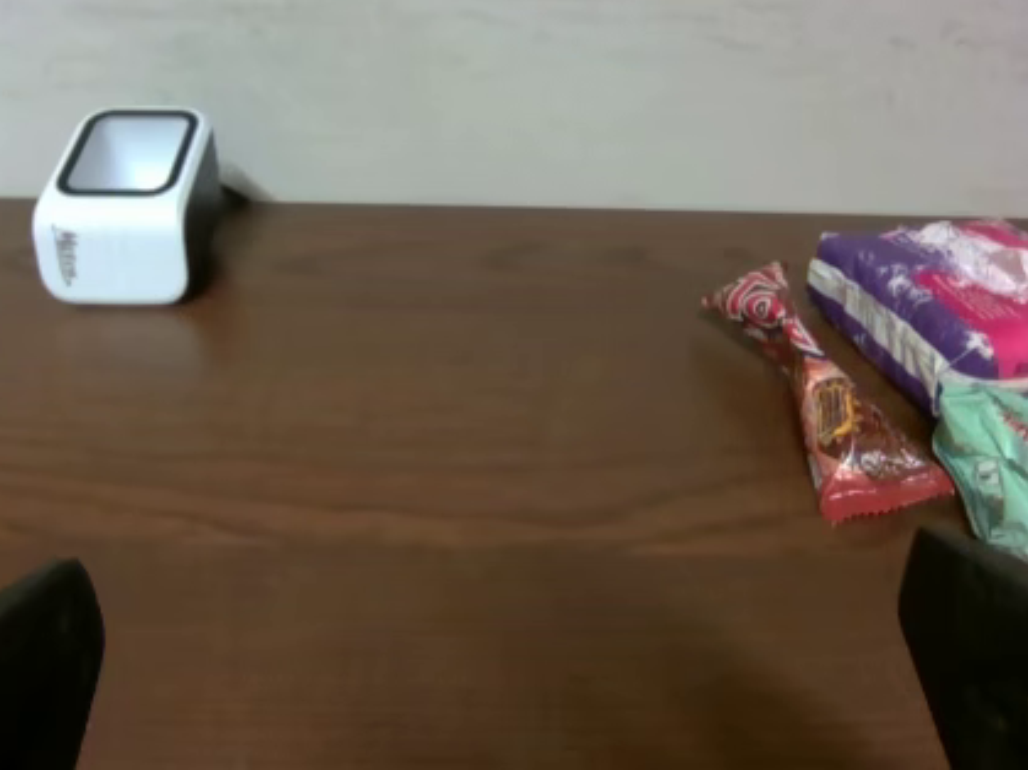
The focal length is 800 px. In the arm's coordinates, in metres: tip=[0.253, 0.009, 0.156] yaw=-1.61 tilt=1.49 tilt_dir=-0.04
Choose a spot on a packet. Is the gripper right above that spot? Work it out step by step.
Packet: at (872, 474)
Spot straight below the gripper: below the picture
Gap right in the picture: about 0.166 m
Gap up in the picture: about 0.196 m
Picture right, in the arm's axes = (cos(yaw), sin(yaw)) = (cos(-1.61), sin(-1.61)) = (-0.039, -0.999)
Picture up, in the arm's axes = (-sin(yaw), cos(yaw)) = (0.999, -0.039)
Move = gap right * picture right + gap up * picture up = 0.166 * (-0.039, -0.999) + 0.196 * (0.999, -0.039) = (0.189, -0.173) m
New position = tip + move = (0.253, 0.009) + (0.189, -0.173) = (0.442, -0.164) m
Distance to move = sqrt(0.189^2 + (-0.173)^2) = 0.256 m
Lined up (within 0.02 m)? 0.256 >= 0.02, so no
